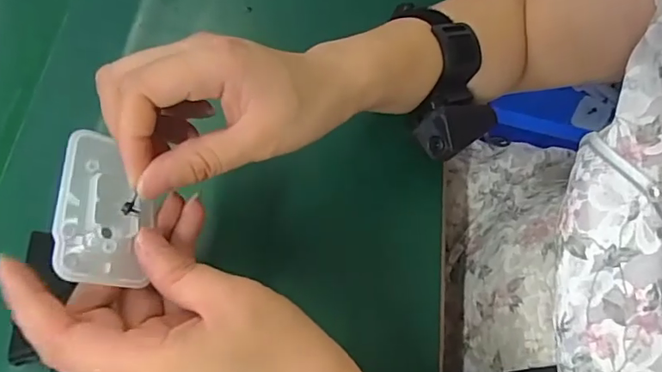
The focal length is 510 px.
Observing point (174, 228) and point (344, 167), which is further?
point (344, 167)

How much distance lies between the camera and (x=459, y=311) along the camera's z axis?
0.437 meters

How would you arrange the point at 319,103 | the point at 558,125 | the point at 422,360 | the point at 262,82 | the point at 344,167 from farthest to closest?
the point at 558,125, the point at 344,167, the point at 422,360, the point at 319,103, the point at 262,82

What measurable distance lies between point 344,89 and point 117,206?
124 millimetres

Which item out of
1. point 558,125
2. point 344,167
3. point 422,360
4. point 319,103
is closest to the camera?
point 319,103

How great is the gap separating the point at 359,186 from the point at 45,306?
0.193 meters

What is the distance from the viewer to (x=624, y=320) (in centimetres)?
24.7

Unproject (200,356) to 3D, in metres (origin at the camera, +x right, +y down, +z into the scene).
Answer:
(-0.048, 0.062, 0.190)

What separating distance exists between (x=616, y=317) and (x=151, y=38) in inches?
14.03

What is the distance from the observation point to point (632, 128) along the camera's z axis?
264mm

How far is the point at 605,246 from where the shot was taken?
0.873ft

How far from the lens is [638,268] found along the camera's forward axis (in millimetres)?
251

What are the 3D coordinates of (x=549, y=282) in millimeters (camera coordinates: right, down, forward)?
(151, 66, 355)

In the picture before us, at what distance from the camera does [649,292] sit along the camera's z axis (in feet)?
0.803

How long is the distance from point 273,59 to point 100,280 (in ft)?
0.401

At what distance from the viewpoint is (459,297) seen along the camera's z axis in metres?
0.444

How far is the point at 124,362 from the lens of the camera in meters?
0.186

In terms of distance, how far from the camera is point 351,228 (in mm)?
332

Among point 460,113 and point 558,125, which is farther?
point 558,125

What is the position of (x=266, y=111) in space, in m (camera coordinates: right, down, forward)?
(-0.030, -0.035, 0.231)

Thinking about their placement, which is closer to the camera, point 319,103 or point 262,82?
point 262,82

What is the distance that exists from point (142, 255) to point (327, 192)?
0.455 feet

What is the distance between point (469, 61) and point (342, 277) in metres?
0.158
